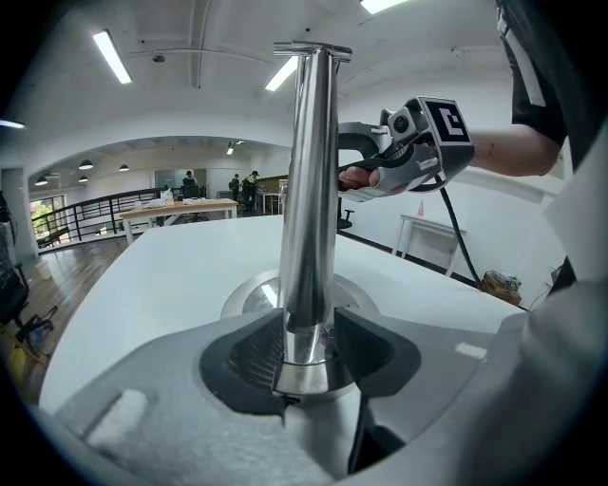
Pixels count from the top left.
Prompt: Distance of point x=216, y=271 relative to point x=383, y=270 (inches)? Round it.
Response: 13 inches.

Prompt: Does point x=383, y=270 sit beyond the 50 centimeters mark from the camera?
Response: No.

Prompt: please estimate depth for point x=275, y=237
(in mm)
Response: 418 millimeters.

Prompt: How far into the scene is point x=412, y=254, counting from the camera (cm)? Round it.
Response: 208 centimeters.

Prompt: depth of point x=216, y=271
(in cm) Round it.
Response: 23 centimeters.

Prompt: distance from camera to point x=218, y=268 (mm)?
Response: 241 millimeters.

